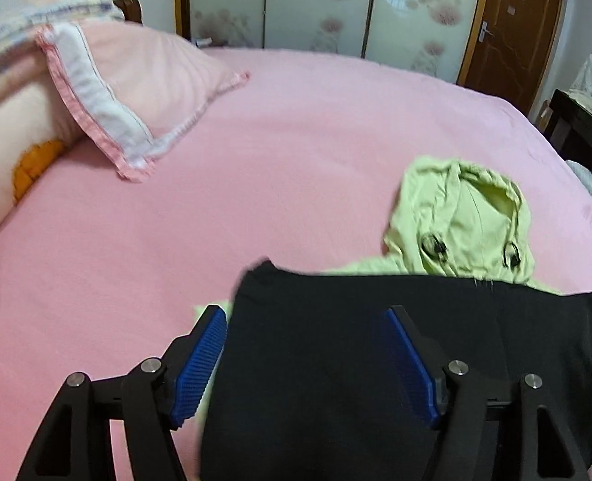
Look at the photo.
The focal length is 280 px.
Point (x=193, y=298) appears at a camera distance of 10.8 inches.
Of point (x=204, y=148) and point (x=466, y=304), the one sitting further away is point (x=204, y=148).
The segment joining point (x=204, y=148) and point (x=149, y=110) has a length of 5.4 inches.
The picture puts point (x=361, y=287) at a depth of 10.9 inches.
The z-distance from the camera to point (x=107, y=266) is 11.3 inches.
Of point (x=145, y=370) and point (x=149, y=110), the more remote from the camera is point (x=149, y=110).
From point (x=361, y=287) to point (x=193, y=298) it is 6.8 inches.
